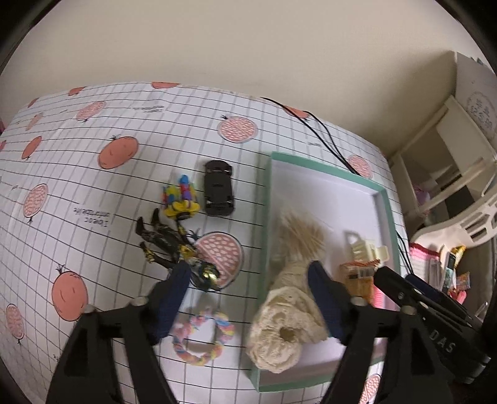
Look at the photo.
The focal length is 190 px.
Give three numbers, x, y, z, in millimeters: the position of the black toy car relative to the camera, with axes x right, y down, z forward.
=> -33, -27, 210
